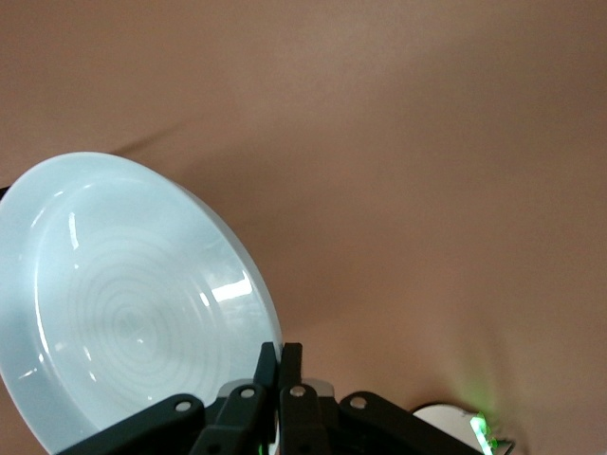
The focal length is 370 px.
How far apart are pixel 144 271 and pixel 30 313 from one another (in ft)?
0.224

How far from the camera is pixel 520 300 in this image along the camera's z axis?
2.023 feet

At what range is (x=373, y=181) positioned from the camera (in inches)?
21.50

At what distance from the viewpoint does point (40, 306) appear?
0.591 feet

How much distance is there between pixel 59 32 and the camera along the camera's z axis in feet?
1.571

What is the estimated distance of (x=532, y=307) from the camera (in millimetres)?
622

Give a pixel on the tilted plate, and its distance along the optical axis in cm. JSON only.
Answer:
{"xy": [124, 304], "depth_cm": 17.4}

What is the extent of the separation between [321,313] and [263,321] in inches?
18.84

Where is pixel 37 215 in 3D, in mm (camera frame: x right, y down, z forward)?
(-119, -6, 161)

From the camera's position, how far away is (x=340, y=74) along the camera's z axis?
1.632 feet

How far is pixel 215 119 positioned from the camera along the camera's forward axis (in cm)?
51.7

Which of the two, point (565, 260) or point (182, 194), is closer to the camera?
point (182, 194)

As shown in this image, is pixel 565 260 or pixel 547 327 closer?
pixel 565 260

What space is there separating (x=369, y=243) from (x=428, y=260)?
10.1 centimetres

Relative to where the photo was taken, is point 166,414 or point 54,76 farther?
point 54,76

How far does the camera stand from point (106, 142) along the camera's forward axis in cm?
52.6

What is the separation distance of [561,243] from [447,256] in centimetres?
18.4

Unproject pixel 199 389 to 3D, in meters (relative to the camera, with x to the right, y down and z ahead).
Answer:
(-0.052, 0.078, 0.177)
